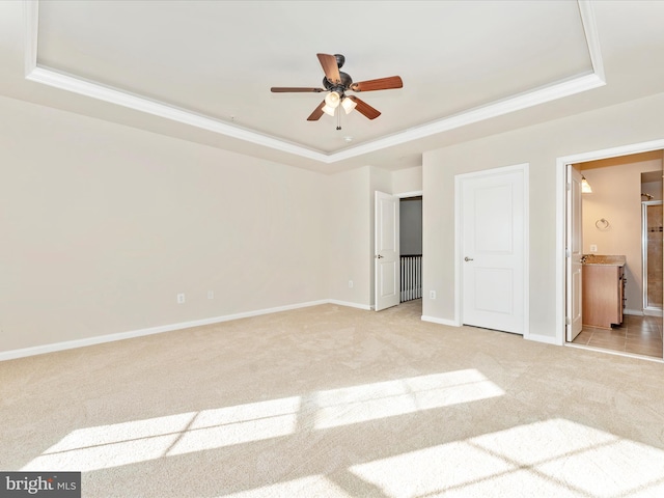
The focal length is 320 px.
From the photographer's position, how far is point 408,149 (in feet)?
15.6

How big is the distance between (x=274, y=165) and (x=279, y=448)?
456cm

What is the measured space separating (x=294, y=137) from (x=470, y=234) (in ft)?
9.55

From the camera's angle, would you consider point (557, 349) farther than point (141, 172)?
No

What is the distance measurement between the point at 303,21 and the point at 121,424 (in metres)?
3.02

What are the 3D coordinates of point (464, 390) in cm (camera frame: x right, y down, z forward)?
(103, 111, 246)

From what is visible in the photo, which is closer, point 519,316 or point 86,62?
point 86,62

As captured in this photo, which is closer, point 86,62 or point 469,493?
point 469,493

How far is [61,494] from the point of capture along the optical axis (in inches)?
58.6

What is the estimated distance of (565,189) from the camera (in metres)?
3.65

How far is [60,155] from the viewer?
3516 millimetres

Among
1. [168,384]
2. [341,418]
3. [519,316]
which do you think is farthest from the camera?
[519,316]

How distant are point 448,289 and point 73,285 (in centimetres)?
477

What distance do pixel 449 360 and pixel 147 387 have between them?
8.92 ft

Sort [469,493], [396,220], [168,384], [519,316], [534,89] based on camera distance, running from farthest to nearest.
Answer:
[396,220] > [519,316] > [534,89] > [168,384] > [469,493]

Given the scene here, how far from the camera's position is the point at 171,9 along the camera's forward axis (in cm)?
218

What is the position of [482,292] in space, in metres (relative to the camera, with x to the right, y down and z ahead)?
(2.07, 0.59, 4.32)

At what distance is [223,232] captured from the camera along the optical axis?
4859 mm

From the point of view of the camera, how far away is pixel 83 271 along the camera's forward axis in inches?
144

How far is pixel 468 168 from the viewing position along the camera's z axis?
436cm

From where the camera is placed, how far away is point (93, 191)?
12.3ft

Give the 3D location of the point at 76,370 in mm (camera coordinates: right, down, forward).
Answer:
(-2355, 1123, 2904)

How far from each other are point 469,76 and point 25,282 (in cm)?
498
